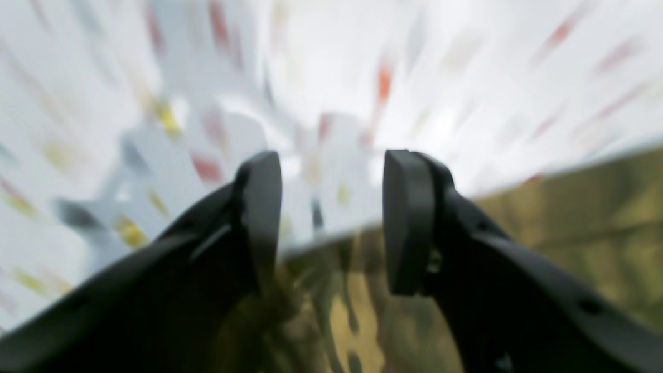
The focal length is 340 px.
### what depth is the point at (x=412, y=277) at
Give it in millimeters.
approximately 91 millimeters

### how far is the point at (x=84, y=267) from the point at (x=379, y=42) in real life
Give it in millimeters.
approximately 169 millimeters

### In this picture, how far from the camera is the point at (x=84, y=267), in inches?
approximately 6.4 inches

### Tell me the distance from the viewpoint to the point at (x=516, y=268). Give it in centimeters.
approximately 6.5 centimeters

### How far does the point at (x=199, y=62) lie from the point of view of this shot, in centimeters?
approximately 14.1 centimeters

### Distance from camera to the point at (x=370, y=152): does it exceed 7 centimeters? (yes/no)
yes

